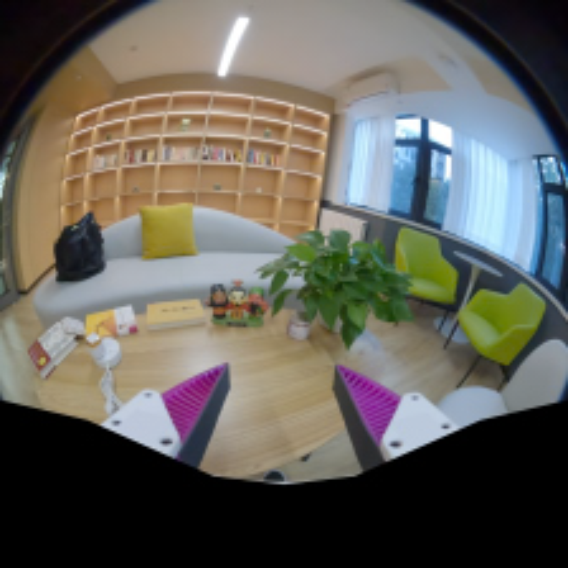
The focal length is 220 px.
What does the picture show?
A two-fingered gripper reaches over a wooden table with a potted plant, figurines and boxes, in a lounge with a curved sofa, a lit bookshelf and green chairs.
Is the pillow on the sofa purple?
No, it's yellow.
Point column 351, row 229: less than 1 m from camera? (Y/N)
N
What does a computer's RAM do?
It temporarily holds the data and programs the computer is currently using.
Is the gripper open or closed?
It's open.
